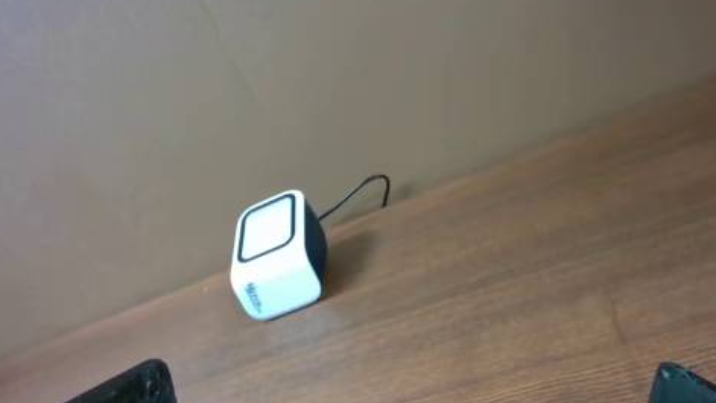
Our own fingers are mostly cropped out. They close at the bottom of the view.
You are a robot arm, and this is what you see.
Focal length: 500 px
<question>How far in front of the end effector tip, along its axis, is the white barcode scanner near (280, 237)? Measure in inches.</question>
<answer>About 15 in.</answer>
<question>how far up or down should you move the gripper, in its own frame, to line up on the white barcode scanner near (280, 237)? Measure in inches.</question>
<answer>Down by 7 in.</answer>
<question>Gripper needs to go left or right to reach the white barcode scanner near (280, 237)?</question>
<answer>Left.</answer>
